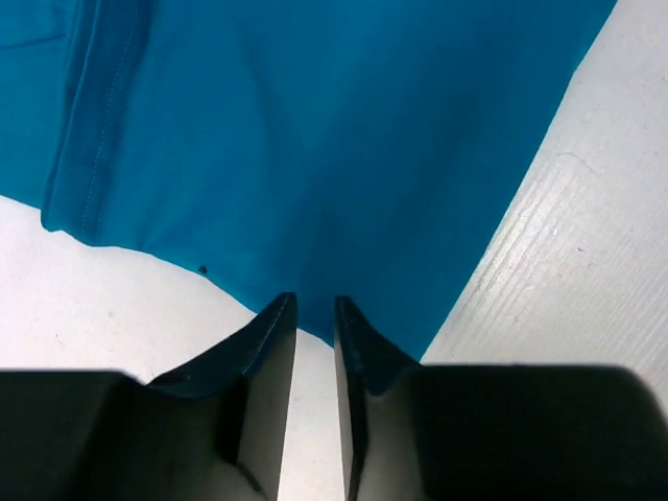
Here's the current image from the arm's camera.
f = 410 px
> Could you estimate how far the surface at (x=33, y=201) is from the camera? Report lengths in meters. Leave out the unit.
0.197
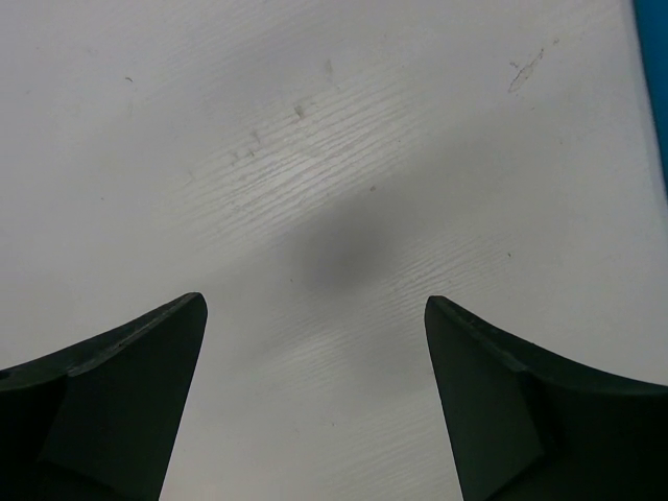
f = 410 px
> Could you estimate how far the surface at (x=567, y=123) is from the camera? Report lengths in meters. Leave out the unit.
0.233
